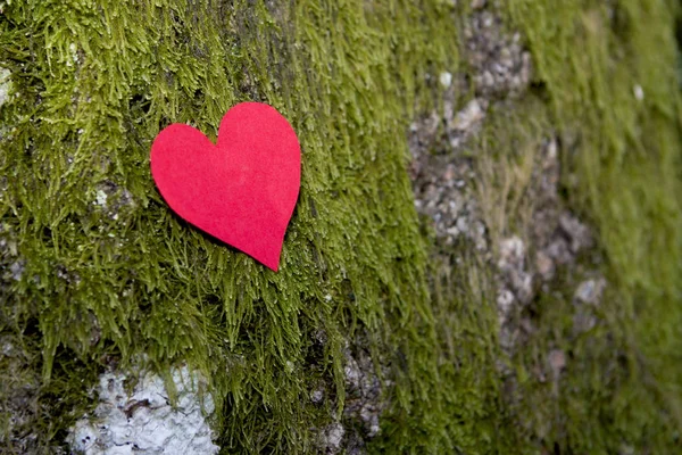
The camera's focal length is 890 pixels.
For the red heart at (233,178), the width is 4.4 cm.
